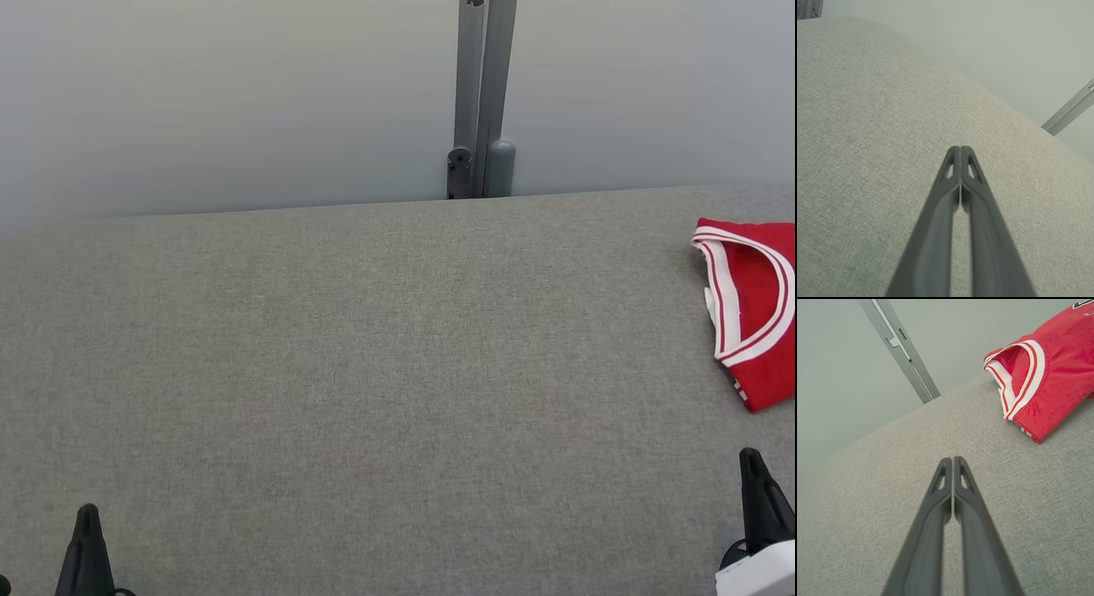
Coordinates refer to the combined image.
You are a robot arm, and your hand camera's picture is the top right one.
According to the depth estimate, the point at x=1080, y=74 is 24.7 inches from the camera.
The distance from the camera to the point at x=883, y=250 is 6.0 inches.
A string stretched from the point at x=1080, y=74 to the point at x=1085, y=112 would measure 6.0 inches.
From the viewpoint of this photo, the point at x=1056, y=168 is 13.5 inches away.
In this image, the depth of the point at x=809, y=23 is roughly 11.9 inches.
